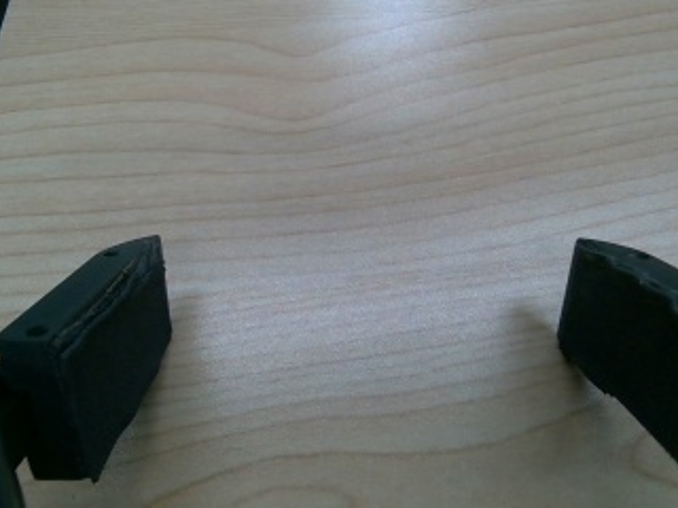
The surface at (227, 189) — depth? Give it in cm.
Looks like 12 cm.
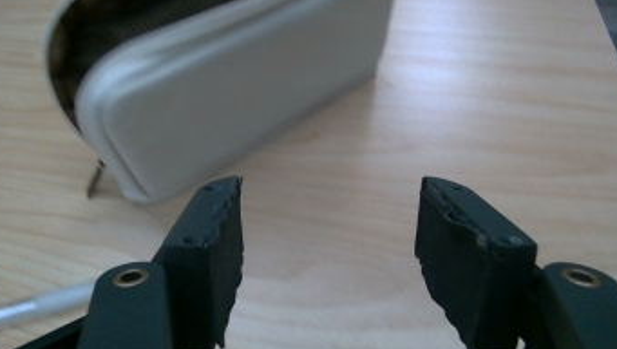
The surface at (398, 163) — depth? Give it in cm.
Looks like 26 cm.
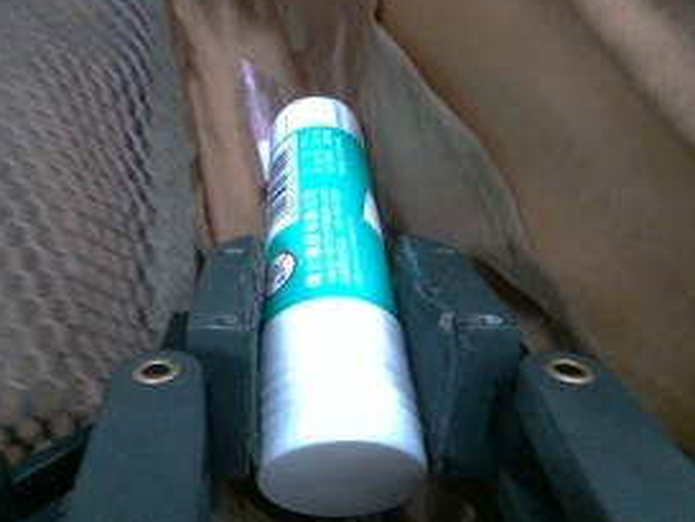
The surface at (347, 174) — depth? Give it in cm.
Looks like 12 cm.
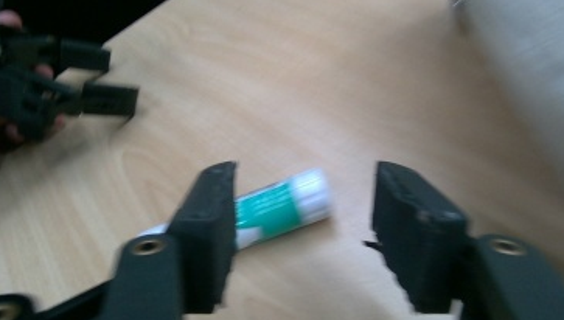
The surface at (257, 194) — depth? Give it in cm.
Looks like 16 cm.
